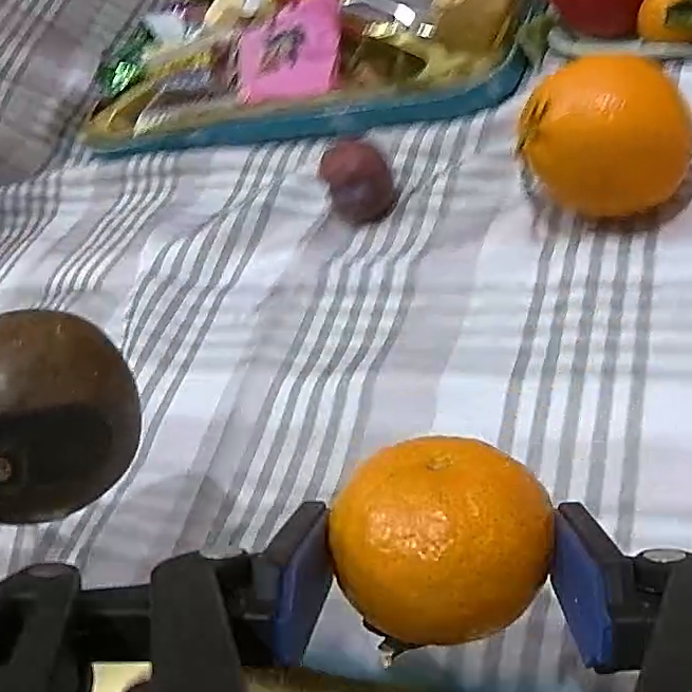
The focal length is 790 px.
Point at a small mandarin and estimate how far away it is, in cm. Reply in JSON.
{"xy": [443, 540], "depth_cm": 12.6}
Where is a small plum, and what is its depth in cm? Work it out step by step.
Location: (358, 181)
Endpoints: (341, 140), (374, 221)
Span in pixels = sqrt((374 - 341)^2 + (221 - 140)^2) = 87 px
Real span: about 4.2 cm
Distance = focal length * real span / span in pixels = 790 * 4.2 / 87 = 38.1 cm
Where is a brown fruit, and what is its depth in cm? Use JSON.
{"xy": [36, 413], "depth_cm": 18.0}
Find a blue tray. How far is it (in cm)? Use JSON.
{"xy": [321, 117], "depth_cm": 42.5}
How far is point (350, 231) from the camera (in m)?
0.373
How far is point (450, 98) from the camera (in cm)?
40.0
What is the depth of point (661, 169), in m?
0.300
